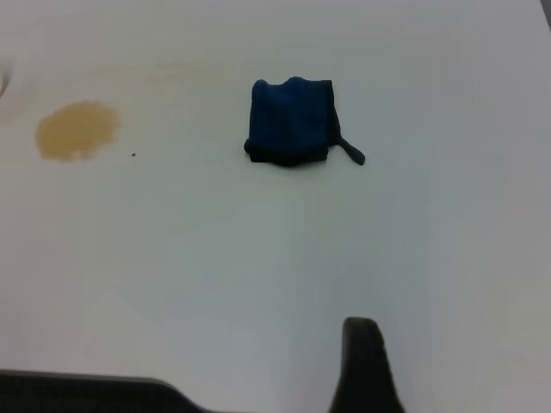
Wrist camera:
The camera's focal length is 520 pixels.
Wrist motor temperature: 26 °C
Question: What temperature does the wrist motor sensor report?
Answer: The wrist motor sensor reports 26 °C.

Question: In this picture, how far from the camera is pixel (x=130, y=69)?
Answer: Its depth is about 0.671 m.

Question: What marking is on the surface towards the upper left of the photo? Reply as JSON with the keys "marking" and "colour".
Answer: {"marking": "roundish stain", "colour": "tan"}

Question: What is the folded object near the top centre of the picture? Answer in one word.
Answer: Cloth

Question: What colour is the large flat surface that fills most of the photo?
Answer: The surface is a pale greyish white.

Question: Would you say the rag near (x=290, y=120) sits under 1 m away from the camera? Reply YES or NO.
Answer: YES

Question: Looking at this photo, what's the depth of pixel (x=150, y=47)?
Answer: 0.693 m from the camera.

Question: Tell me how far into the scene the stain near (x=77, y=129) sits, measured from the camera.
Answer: The camera is 0.616 m from the stain near (x=77, y=129).

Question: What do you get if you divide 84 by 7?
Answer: It comes to 12

